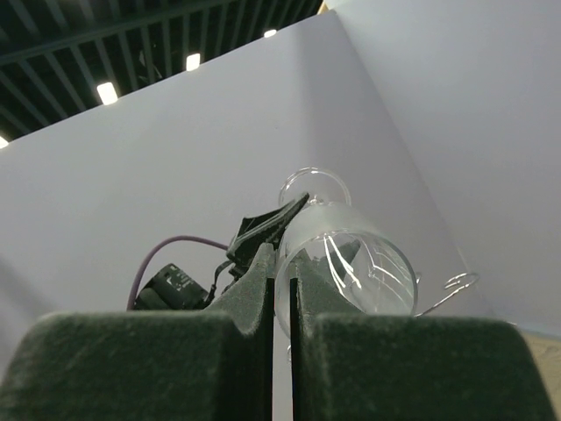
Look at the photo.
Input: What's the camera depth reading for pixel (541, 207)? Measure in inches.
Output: 25.4 in
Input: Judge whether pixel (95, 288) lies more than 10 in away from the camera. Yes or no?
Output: yes
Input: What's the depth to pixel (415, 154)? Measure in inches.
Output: 34.9 in
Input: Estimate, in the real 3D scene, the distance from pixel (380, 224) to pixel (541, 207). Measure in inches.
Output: 13.0 in
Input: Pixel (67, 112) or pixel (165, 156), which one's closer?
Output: pixel (165, 156)
